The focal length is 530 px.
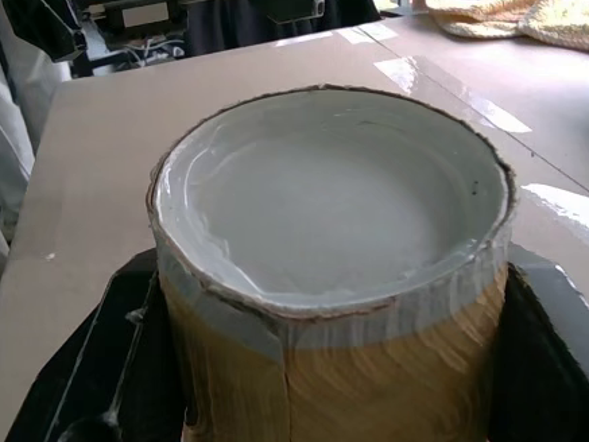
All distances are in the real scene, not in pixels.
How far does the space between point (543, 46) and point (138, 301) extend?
0.609 m

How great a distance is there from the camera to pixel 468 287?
0.065 m

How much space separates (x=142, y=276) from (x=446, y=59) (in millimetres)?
552

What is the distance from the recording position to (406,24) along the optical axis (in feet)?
2.215

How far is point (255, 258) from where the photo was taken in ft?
0.221

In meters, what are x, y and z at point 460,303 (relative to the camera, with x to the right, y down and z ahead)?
(0.020, 0.010, 0.065)

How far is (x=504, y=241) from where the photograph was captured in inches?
2.69

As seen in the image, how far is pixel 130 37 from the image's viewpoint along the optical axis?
205 millimetres

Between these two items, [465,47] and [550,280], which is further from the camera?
[465,47]

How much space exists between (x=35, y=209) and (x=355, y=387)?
0.407 meters

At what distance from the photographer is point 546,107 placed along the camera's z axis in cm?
45.2

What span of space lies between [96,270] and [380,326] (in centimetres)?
30.7

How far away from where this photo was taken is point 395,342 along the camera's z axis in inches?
2.44

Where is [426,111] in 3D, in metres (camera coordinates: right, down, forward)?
(0.021, -0.018, 0.086)

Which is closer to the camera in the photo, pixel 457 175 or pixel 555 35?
pixel 457 175

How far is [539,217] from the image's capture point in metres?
0.334

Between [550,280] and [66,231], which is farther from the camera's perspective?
[66,231]

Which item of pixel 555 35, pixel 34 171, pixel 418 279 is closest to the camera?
pixel 418 279

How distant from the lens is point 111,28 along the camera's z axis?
0.656 feet

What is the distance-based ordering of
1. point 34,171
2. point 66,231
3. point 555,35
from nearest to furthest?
1. point 66,231
2. point 34,171
3. point 555,35

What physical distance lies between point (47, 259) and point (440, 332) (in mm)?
342

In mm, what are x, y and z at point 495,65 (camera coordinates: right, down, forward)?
(204, -158, 539)

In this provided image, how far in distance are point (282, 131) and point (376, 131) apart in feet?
0.050
